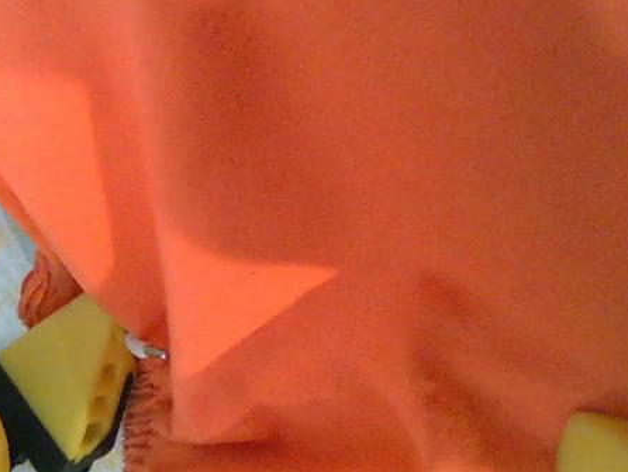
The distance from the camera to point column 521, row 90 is 2.9 in.
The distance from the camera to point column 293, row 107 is 3.5 in.
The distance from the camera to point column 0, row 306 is 23.3 in.
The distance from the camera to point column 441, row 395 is 4.1 in.
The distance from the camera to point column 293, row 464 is 5.4 in.
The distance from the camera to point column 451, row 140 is 3.2 in.
